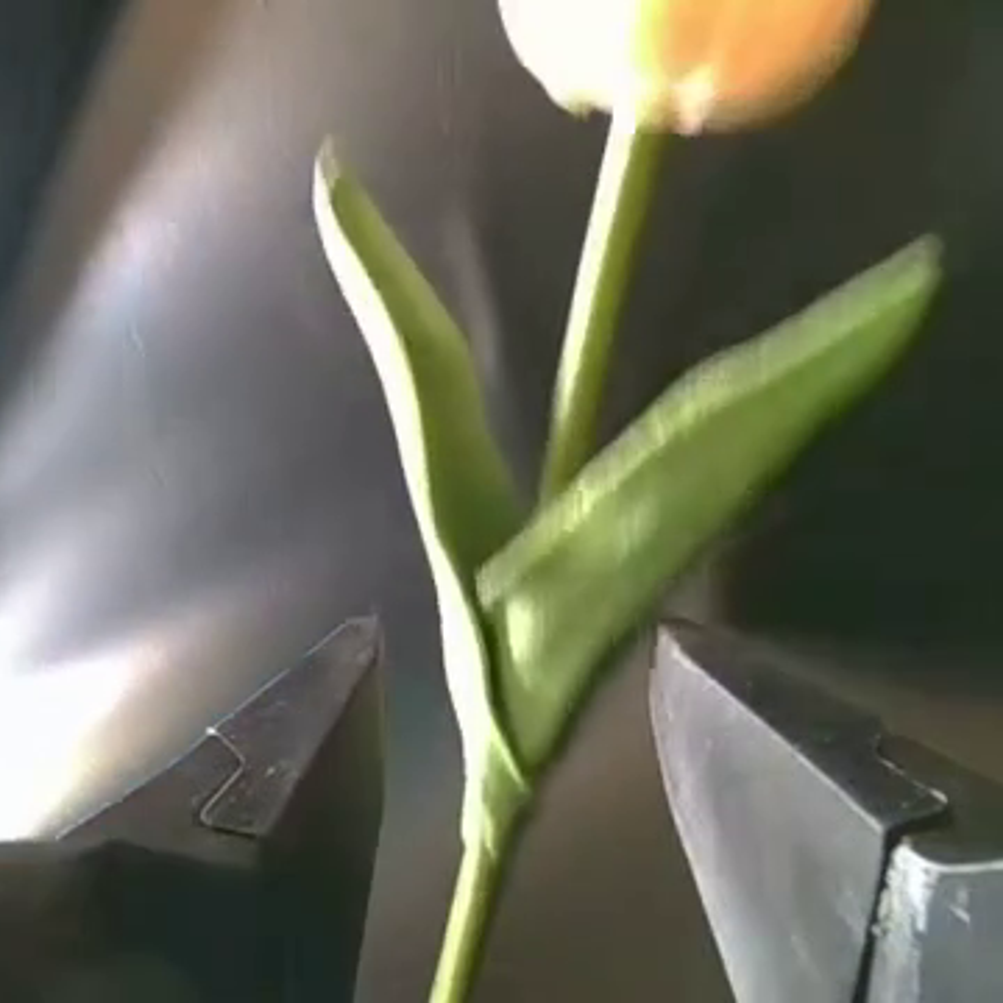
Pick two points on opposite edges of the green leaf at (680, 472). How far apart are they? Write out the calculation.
True size: about 6.4 cm
Edge pixels: (497, 685), (847, 281)
Size in the image = sqrt((847 - 497)^2 + (685 - 281)^2) = 535 px
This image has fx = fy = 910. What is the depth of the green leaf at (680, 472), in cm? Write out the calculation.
Distance = focal length * true size / size in the image = 910 * 6.4 / 535 = 10.9 cm
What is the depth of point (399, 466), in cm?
14.4
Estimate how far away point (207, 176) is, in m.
0.152
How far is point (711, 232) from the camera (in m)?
0.102
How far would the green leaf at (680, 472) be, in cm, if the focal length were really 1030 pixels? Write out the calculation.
Distance = focal length * true size / size in the image = 1030 * 6.4 / 535 = 12.3 cm
